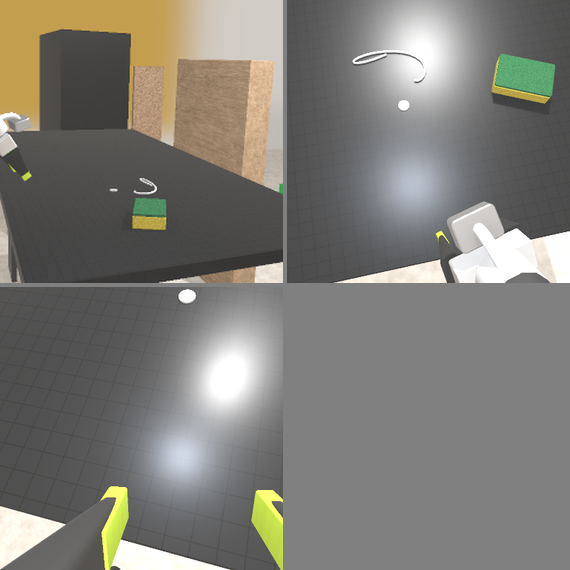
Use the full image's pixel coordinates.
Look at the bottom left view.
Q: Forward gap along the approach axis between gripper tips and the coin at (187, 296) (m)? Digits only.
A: 0.198
